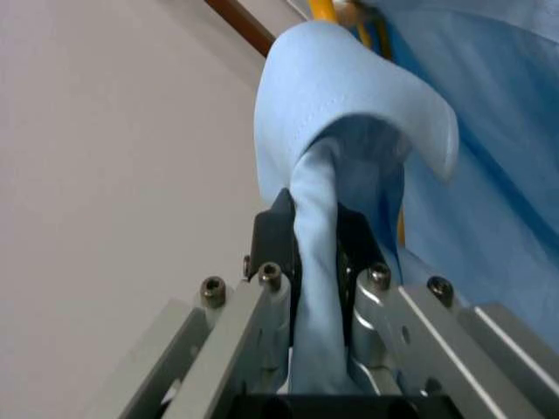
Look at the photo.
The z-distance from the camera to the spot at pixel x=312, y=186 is five inches.
